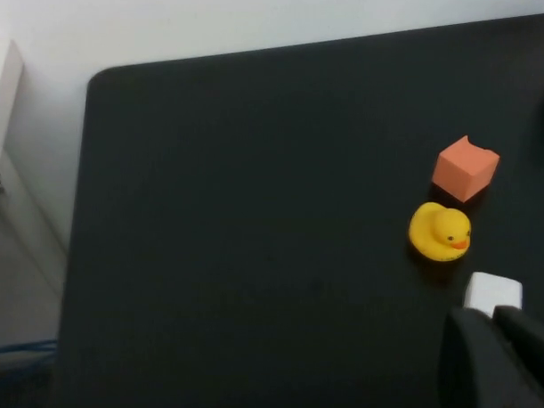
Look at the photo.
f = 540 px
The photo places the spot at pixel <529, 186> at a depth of 52.3 cm.
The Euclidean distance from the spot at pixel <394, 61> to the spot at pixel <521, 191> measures 24.1 cm.
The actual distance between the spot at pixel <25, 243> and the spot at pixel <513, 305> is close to 71.3 cm.
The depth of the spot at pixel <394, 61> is 67.3 cm.
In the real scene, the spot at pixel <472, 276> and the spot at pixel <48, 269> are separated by 72.0 cm, point to point.
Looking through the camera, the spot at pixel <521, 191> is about 52.0 cm away.
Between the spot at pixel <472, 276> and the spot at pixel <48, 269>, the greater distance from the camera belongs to the spot at pixel <48, 269>.
